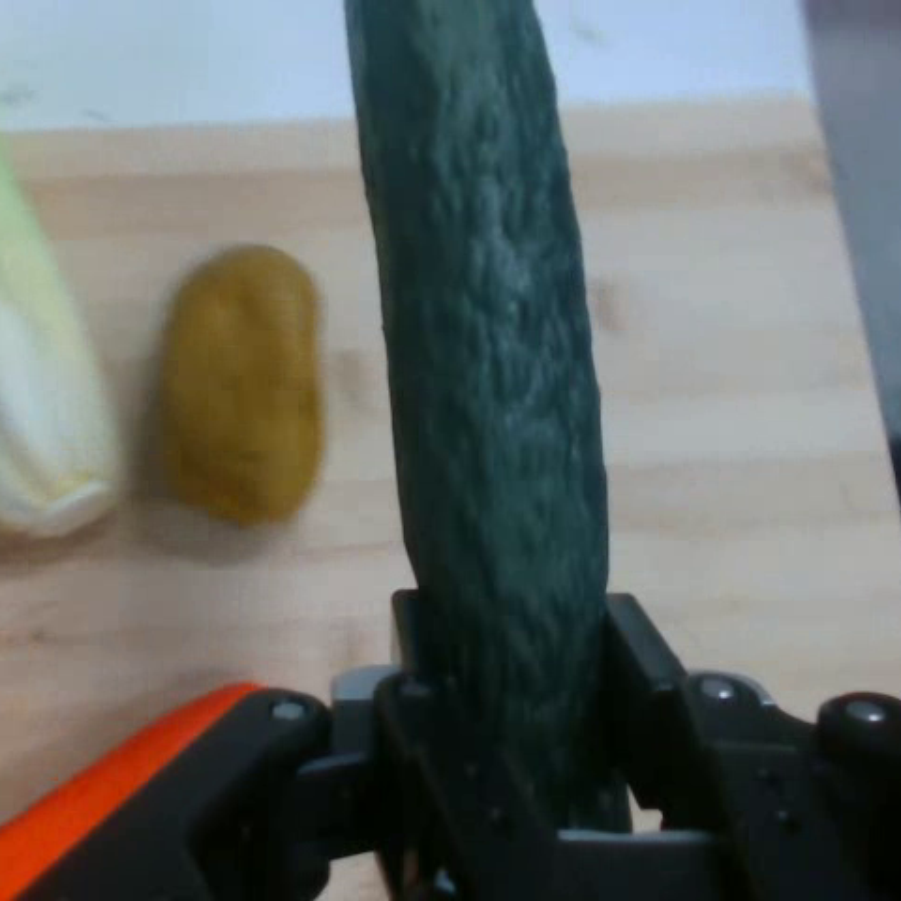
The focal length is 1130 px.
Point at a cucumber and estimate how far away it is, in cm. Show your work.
Pixel: (460, 132)
Edge pixels: (393, 424), (598, 401)
Apparent size = √((598 - 393)² + (424 - 401)²) = 206 px
Actual size ≈ 2.9 cm
Distance = focal length × actual size / apparent size = 1130 × 2.9 / 206 = 15.9 cm
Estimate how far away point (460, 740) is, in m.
0.119
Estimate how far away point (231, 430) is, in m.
0.347
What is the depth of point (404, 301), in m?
0.159
